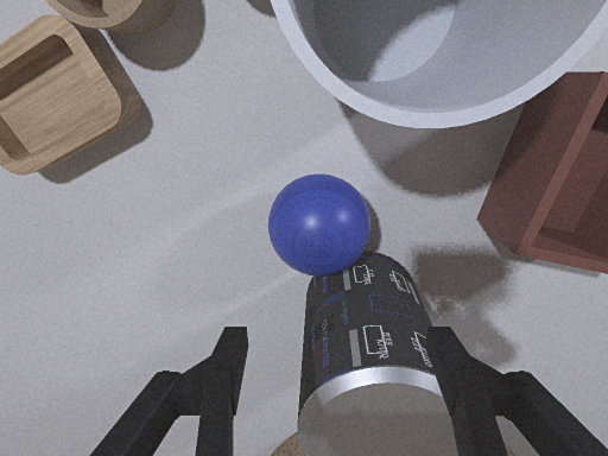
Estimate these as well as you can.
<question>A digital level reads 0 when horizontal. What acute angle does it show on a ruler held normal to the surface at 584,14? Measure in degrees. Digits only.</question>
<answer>0</answer>
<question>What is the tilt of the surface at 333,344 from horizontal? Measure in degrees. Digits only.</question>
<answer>90</answer>
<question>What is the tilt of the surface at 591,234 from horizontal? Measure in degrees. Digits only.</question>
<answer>90</answer>
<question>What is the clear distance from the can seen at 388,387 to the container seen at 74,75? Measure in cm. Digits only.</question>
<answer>14.4</answer>
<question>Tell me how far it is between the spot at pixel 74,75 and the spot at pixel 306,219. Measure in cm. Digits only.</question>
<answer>15.0</answer>
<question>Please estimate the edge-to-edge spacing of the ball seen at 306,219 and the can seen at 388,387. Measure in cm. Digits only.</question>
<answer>0.5</answer>
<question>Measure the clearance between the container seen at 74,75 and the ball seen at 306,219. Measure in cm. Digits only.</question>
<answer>9.1</answer>
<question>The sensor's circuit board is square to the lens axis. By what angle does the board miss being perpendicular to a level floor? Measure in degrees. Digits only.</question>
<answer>67</answer>
